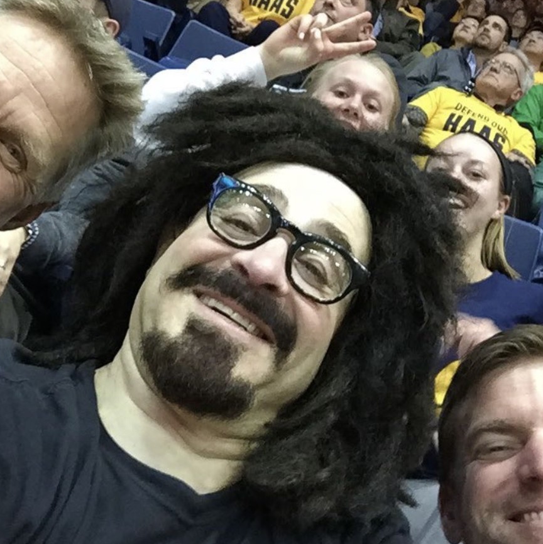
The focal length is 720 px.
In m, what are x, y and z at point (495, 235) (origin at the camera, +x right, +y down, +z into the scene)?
(0.71, -0.12, 2.32)

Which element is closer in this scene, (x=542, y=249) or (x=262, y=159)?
(x=262, y=159)

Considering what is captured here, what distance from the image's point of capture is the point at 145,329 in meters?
0.97

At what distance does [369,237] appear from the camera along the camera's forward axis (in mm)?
1128

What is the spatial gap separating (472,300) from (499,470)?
0.95m

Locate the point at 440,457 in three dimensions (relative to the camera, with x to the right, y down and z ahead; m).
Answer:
(0.31, 0.35, 1.37)

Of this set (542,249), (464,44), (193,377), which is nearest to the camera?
(193,377)

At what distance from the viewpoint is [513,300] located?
2102 millimetres

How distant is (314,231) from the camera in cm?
103

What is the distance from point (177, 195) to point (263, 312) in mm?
315

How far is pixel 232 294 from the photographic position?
95 centimetres

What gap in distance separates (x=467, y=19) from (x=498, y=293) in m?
3.30

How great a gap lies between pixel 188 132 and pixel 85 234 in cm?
25

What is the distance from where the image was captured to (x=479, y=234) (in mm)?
2266

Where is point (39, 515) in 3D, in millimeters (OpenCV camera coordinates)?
(-256, 268, 790)

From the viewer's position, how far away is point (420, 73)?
3861 millimetres

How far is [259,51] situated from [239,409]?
1134 mm

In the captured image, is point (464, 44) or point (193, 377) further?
point (464, 44)

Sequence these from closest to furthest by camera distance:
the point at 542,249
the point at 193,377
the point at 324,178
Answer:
the point at 193,377 → the point at 324,178 → the point at 542,249

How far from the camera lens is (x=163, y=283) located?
981 millimetres

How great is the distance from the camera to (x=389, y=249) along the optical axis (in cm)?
112

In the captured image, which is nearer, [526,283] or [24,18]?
[24,18]

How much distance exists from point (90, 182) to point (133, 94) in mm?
321
